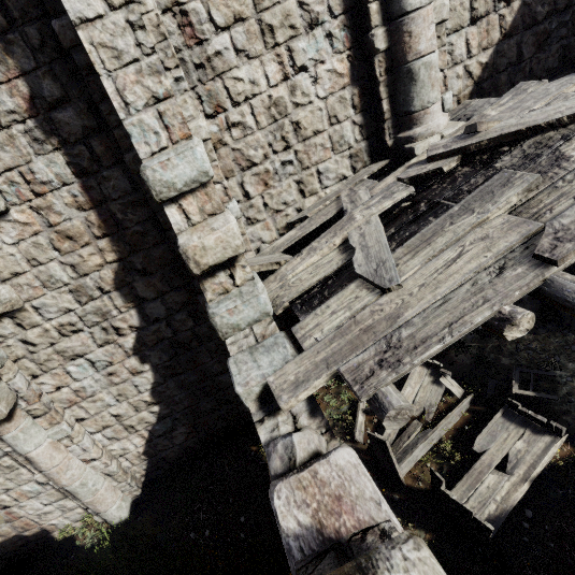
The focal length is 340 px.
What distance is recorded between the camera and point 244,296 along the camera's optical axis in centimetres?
460

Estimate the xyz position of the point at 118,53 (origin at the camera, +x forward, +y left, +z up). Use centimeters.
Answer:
(404, 197, 272)

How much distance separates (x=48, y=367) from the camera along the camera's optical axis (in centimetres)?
636

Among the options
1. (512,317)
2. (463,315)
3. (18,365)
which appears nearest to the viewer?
(512,317)

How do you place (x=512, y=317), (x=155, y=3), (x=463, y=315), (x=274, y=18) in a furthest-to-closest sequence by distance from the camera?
(x=274, y=18) → (x=155, y=3) → (x=463, y=315) → (x=512, y=317)

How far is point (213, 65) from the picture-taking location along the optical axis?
5.38 m

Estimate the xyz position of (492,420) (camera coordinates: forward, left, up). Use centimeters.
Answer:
(633, -369, -242)

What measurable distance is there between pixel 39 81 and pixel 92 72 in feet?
2.67

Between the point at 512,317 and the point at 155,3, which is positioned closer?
the point at 512,317

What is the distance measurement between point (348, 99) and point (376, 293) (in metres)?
4.03

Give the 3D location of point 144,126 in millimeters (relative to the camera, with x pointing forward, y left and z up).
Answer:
(4338, 1808, 2019)

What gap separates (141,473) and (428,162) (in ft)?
30.1

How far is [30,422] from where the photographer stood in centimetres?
633

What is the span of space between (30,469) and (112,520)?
2.31 m

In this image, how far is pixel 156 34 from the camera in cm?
478

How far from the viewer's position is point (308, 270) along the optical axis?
5.11m

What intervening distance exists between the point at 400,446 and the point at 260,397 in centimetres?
408

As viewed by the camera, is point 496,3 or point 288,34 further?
point 496,3

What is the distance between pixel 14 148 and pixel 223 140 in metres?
3.09

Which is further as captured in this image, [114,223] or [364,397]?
[114,223]

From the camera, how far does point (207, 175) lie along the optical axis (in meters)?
4.46

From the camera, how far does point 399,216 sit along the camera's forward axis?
505cm

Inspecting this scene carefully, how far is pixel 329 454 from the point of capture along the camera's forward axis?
293 cm
